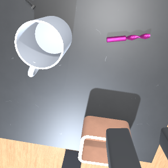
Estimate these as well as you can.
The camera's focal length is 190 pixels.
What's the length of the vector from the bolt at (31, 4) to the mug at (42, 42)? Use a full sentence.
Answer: The segment joining the bolt at (31, 4) and the mug at (42, 42) has a length of 7.5 centimetres.
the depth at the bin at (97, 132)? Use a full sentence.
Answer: From the look of it, the bin at (97, 132) is 41.4 centimetres from the camera.
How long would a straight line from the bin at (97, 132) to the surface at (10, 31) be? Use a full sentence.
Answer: The bin at (97, 132) and the surface at (10, 31) are 28.5 centimetres apart.
